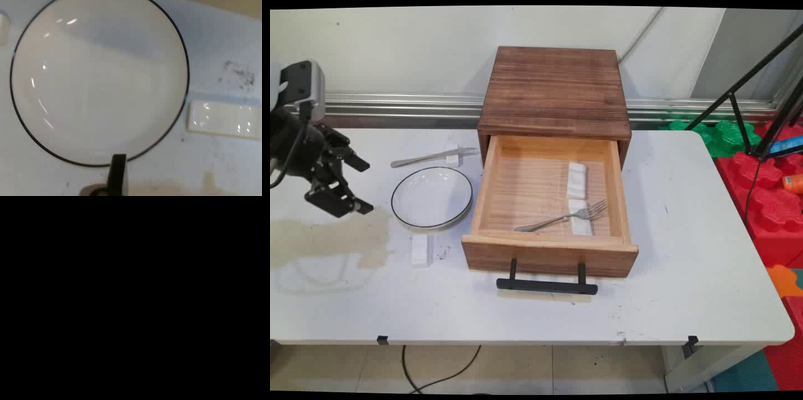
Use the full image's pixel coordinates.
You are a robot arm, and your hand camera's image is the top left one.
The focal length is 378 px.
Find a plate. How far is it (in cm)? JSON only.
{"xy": [98, 76], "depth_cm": 39.7}
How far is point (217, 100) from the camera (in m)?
0.380
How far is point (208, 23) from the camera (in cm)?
39.2
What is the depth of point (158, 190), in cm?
37.6
